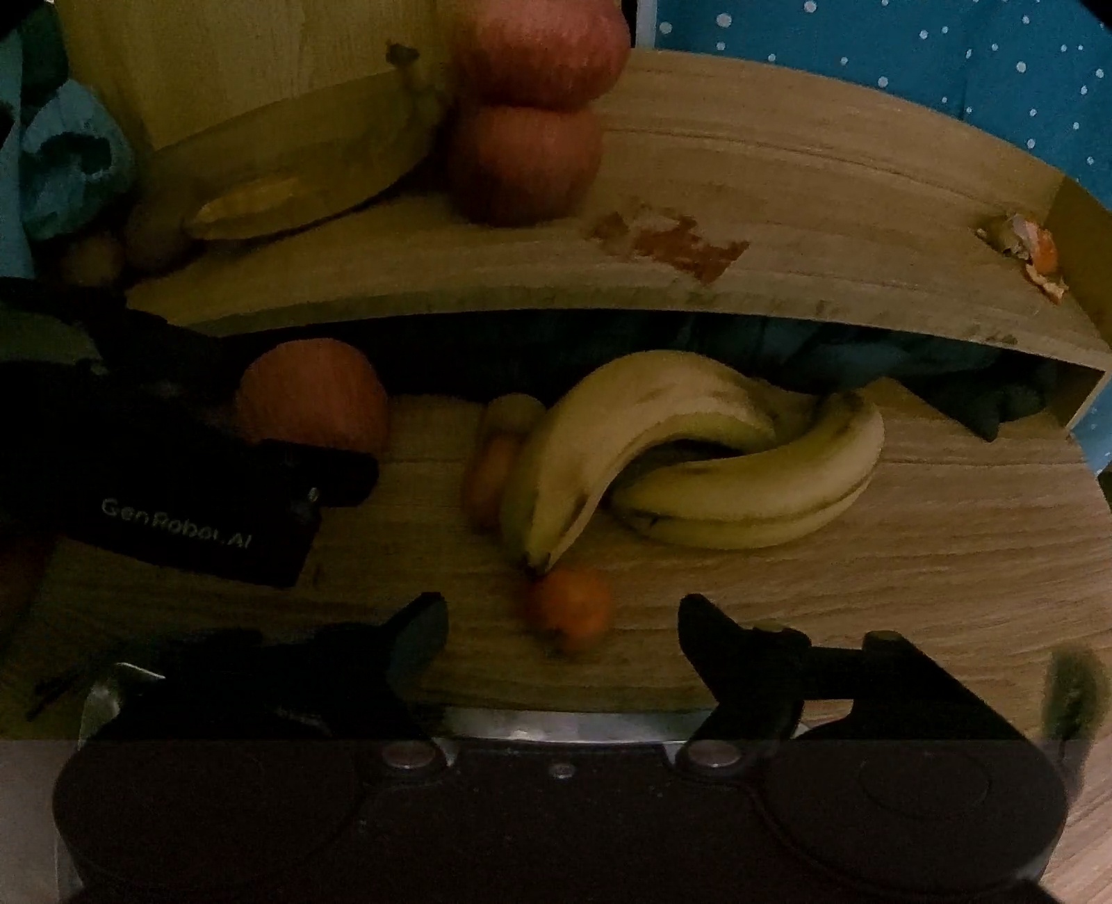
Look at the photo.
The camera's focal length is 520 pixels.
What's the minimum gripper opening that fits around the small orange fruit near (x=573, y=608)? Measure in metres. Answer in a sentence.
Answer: A grasp on the small orange fruit near (x=573, y=608) requires a jaw opening of about 0.027 metres.
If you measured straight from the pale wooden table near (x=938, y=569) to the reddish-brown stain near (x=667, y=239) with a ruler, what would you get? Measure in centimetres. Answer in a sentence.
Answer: From the pale wooden table near (x=938, y=569) to the reddish-brown stain near (x=667, y=239) it is 18.4 centimetres.
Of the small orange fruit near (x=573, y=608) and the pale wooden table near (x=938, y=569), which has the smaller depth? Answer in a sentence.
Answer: The small orange fruit near (x=573, y=608) and the pale wooden table near (x=938, y=569) differ in depth, and the closer of them is the small orange fruit.
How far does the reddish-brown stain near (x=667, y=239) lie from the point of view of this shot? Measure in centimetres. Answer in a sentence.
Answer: Seen from the camera, the reddish-brown stain near (x=667, y=239) lies at a depth of 19.6 centimetres.
